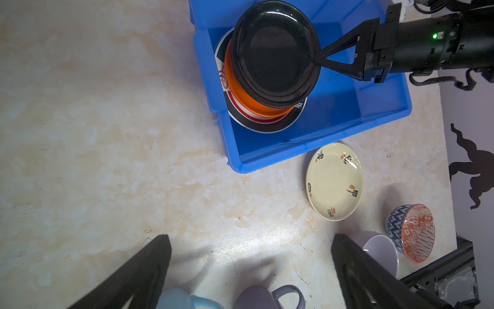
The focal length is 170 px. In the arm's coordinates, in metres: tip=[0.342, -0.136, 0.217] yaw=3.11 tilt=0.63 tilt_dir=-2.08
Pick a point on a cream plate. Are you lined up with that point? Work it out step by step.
Cream plate: pixel (335, 176)
Where the gripper would land if lowered straight down: (208, 192)
Offset right in the picture ≈ 0.274 m
Offset up in the picture ≈ 0.017 m
Picture right, in the arm's axes = (cos(yaw), sin(yaw)) = (cos(3.11), sin(3.11)) = (-1.000, 0.032)
Picture up, in the arm's axes = (-sin(yaw), cos(yaw)) = (-0.032, -1.000)
Move = offset right · picture right + offset up · picture up = 0.274 · (-1.000, 0.032) + 0.017 · (-0.032, -1.000) = (-0.275, -0.008) m
Target = tip + move = (0.342, -0.136) + (-0.275, -0.008) = (0.067, -0.144) m
Distance to move = √((-0.275)² + (-0.008)²) = 0.275 m
Lined up (within 0.02 m)? 0.275 ≥ 0.02, so no
